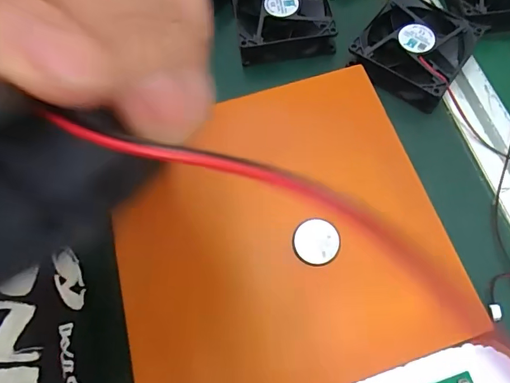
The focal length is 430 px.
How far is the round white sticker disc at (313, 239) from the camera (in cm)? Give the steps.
Edge pixels: (291, 242), (340, 242)
True size ≈ 3.1 cm
Apparent size = 340 − 291 = 49 px
Distance = focal length × true size / apparent size = 430 × 3.1 / 49 = 27.2 cm
